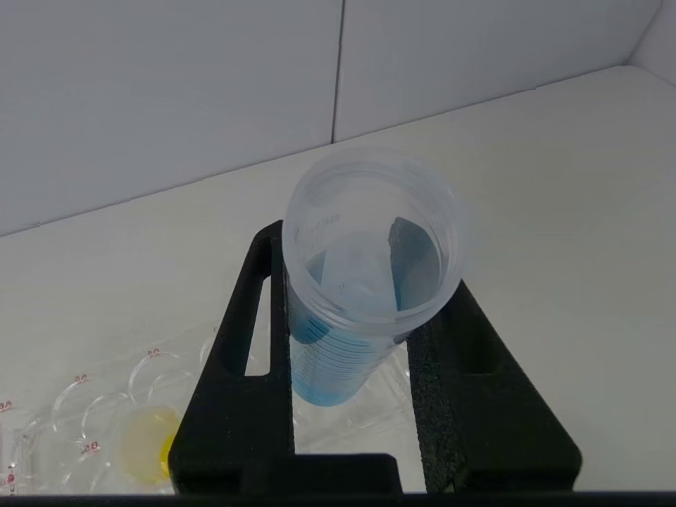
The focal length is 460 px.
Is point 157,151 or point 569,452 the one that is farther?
point 157,151

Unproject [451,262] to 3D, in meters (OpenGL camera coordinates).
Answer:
(0.022, -0.002, -0.092)

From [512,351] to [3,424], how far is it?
35.3 centimetres

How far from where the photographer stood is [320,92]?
400mm

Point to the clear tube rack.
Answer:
(93, 422)

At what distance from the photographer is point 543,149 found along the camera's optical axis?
0.485m

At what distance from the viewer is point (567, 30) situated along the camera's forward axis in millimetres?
486

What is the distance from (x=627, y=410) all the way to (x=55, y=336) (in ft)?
1.330

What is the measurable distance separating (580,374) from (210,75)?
0.351 m

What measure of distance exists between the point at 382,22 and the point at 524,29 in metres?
0.170

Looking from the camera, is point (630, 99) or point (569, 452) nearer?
point (569, 452)

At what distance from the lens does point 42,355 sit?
1.010 ft

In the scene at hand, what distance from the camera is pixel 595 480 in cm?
29.3

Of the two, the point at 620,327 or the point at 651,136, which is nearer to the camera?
the point at 620,327

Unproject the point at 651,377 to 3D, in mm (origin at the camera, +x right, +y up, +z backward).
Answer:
(223, -89, -339)

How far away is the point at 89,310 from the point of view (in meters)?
0.332

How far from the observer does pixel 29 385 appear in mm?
294

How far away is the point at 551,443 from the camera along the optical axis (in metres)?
0.069
